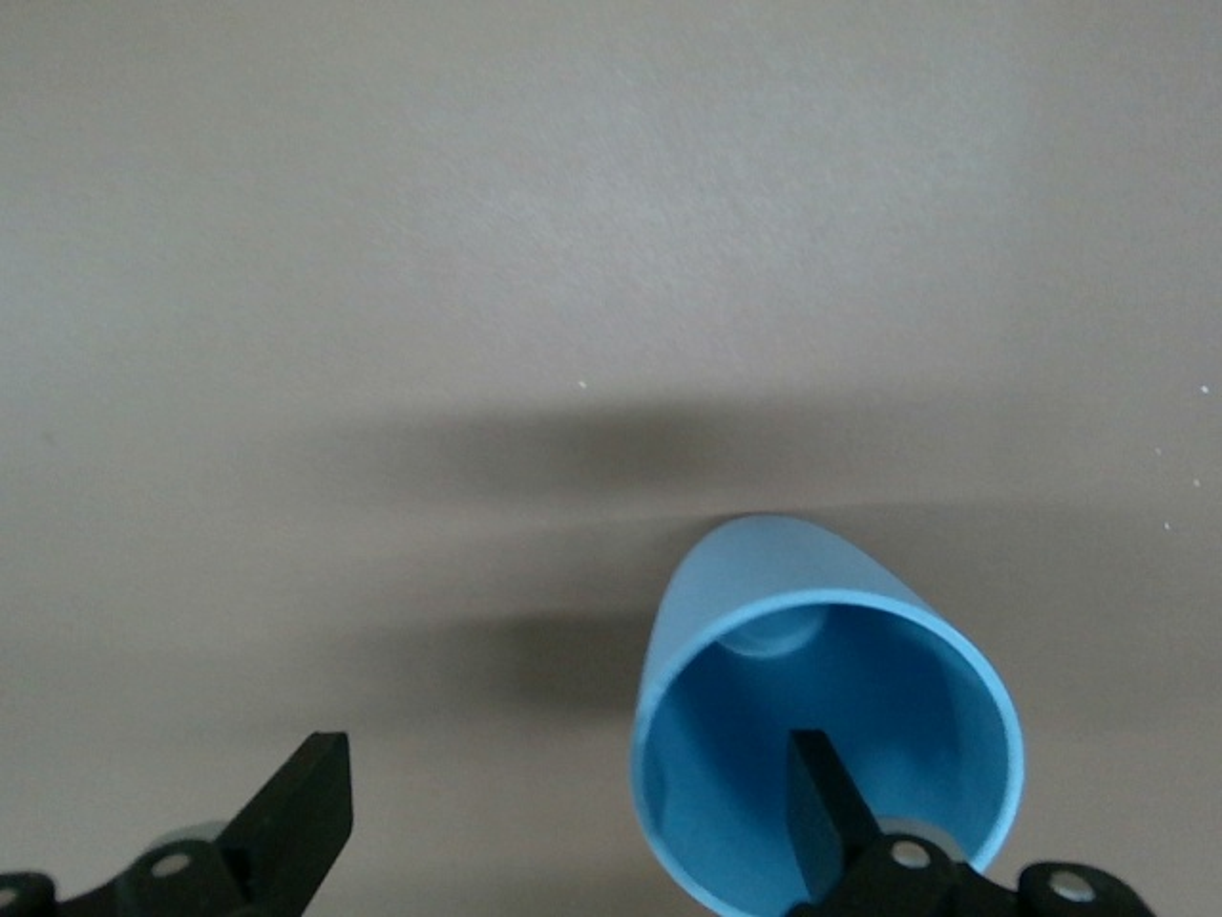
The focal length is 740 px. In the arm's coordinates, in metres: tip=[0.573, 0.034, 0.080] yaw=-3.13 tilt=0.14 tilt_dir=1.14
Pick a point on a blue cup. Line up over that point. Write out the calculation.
Blue cup: pixel (787, 631)
Spot straight below the gripper: (602, 591)
Error right in the picture ≈ 0.063 m
Error up in the picture ≈ -0.016 m
Picture right, in the arm's axes = (cos(yaw), sin(yaw)) = (cos(-3.13), sin(-3.13)) = (-1.000, -0.012)
Picture up, in the arm's axes = (-sin(yaw), cos(yaw)) = (0.012, -1.000)
Move = error right * picture right + error up * picture up = 0.063 * (-1.000, -0.012) + (-0.016) * (0.012, -1.000) = (-0.063, 0.015) m
Target = tip + move = (0.573, 0.034) + (-0.063, 0.015) = (0.510, 0.049) m
Distance to move = sqrt((-0.063)^2 + 0.015^2) = 0.065 m
Lined up before moving (within 0.02 m)? 0.065 >= 0.02, so no
